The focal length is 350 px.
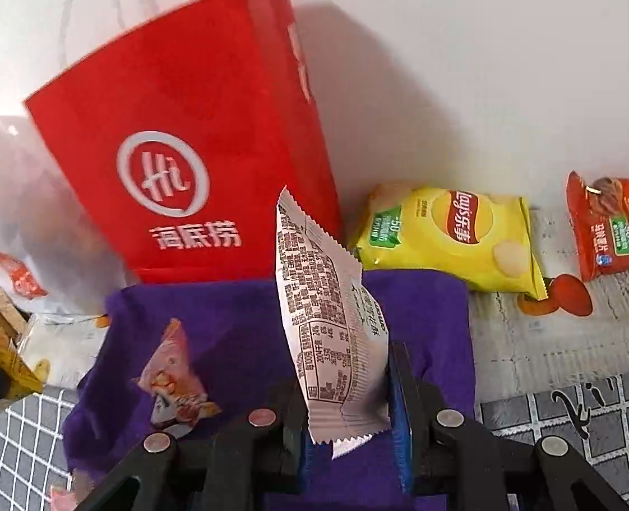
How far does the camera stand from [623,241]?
0.246 m

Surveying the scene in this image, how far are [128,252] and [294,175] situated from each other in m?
0.213

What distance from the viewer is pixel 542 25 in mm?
213

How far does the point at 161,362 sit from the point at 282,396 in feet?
0.677

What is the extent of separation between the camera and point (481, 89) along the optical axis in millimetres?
274

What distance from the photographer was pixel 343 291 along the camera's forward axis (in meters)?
0.103

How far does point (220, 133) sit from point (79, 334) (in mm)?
346

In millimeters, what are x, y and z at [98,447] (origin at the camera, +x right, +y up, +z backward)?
(-209, -175, -241)

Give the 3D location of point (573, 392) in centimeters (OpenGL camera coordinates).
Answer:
(19.4, -10.4, -19.3)

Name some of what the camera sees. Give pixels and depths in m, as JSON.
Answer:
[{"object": "pink packet", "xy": [176, 382], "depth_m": 0.241}, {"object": "white-pink snack packet", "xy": [327, 315], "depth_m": 0.093}]

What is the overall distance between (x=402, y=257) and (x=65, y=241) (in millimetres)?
352

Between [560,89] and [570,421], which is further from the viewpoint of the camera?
[560,89]

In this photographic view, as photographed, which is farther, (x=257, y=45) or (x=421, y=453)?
(x=257, y=45)

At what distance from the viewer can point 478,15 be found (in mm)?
224

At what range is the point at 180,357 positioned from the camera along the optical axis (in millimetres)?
258

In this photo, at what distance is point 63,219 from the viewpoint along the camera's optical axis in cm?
30.7

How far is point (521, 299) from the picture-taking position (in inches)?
10.85

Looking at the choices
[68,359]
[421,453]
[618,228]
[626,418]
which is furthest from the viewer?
[68,359]
